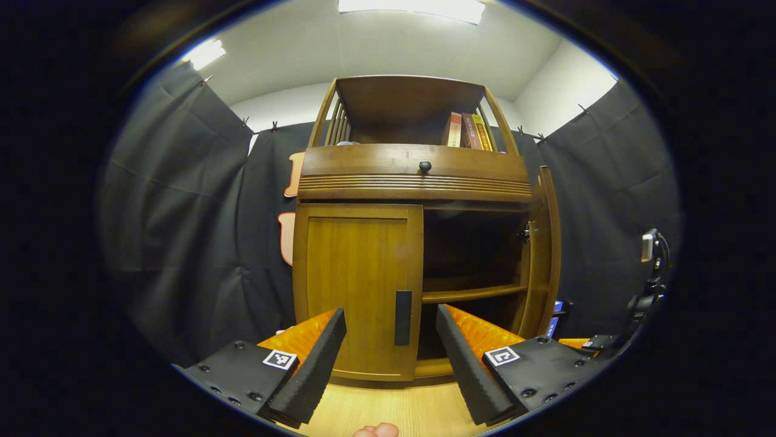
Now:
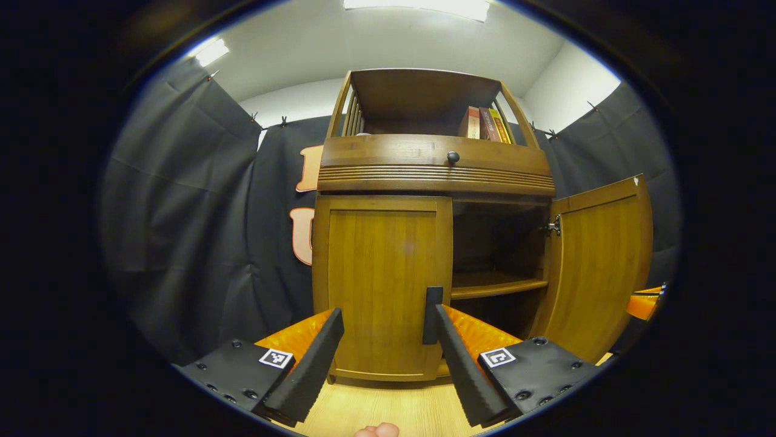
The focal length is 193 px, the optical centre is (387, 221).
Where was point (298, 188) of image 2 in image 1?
[286, 193]
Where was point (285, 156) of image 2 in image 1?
[274, 161]
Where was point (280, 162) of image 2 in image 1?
[270, 167]
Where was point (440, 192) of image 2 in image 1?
[412, 200]
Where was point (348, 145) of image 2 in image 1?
[326, 155]
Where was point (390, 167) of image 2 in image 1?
[365, 176]
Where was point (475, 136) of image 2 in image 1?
[455, 142]
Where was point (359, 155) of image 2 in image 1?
[336, 165]
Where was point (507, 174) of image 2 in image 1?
[482, 181]
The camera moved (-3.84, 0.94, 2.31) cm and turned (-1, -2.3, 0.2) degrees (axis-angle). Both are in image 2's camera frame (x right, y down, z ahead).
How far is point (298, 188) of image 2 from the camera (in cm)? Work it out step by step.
Match in image 1: (286, 193)
Lens distortion: too large to triangulate
Estimated depth ≈ 89.1 cm
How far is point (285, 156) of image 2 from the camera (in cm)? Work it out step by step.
Match in image 1: (274, 161)
Lens distortion: too large to triangulate
Estimated depth ≈ 95.4 cm
